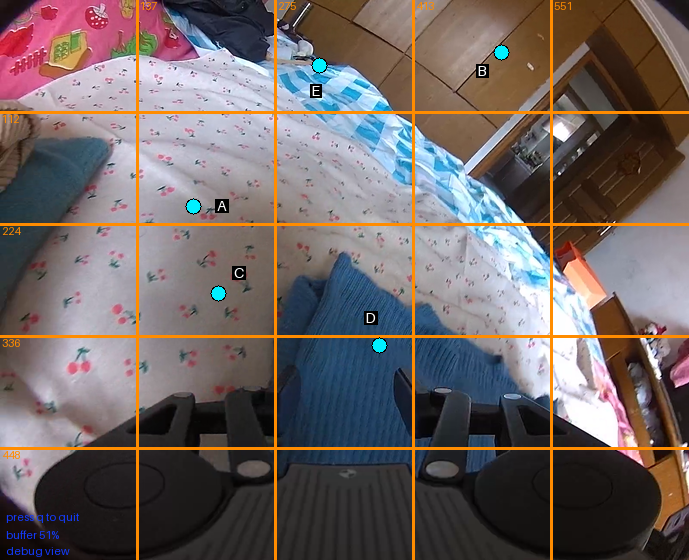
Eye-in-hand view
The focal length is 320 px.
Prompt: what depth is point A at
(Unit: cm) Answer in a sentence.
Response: It's 23.0cm away.

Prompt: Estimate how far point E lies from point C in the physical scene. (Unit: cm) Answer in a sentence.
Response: I get 104.4cm.

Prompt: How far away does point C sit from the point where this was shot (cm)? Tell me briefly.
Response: Roughly 20.8cm from the viewpoint.

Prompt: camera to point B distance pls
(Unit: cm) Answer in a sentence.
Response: That's 145.0cm.

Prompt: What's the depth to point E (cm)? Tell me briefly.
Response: 88.4cm.

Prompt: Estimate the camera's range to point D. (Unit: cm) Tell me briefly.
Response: Approximately 25.7cm.

